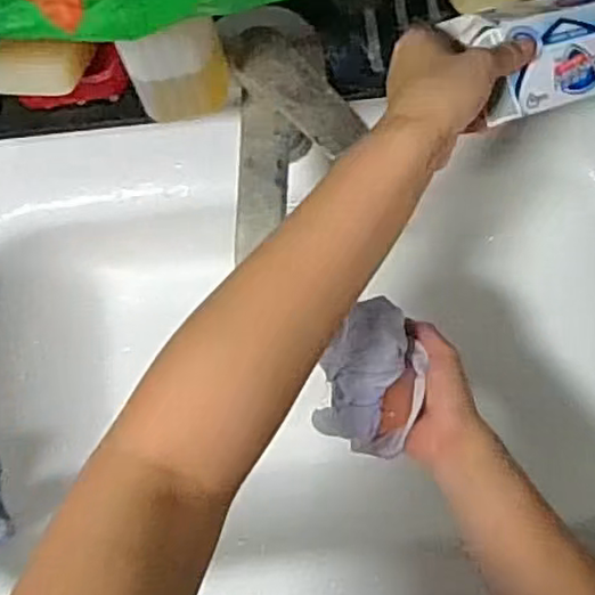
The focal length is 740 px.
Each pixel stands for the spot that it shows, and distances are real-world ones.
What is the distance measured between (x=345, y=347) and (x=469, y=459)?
0.12 metres

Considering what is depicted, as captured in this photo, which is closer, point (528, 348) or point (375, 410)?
point (375, 410)

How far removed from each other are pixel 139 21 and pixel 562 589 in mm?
392

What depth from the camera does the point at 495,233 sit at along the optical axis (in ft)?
2.40

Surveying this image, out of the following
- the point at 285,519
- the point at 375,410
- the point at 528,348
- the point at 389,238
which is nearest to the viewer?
the point at 389,238

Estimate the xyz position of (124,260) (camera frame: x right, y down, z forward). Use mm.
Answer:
(-182, -40, 795)

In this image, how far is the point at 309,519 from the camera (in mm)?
639

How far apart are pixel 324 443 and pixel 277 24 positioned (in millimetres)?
353

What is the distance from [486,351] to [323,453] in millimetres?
222

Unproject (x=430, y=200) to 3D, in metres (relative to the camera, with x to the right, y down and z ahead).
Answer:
(0.139, -0.102, 0.755)

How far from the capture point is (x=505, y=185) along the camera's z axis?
0.71m

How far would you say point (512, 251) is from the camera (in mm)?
727

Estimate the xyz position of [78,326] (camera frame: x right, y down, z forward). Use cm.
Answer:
(-22.1, 2.8, 76.2)

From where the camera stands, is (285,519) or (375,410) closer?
(375,410)

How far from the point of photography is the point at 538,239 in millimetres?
707

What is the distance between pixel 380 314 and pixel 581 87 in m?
0.21

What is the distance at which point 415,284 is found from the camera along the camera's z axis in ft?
2.59

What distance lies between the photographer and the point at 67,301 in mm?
752

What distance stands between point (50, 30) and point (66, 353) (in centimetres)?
47.6

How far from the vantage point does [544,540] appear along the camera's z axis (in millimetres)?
461

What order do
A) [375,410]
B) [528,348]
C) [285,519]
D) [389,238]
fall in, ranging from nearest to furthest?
[389,238]
[375,410]
[285,519]
[528,348]

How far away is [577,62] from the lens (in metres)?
0.46
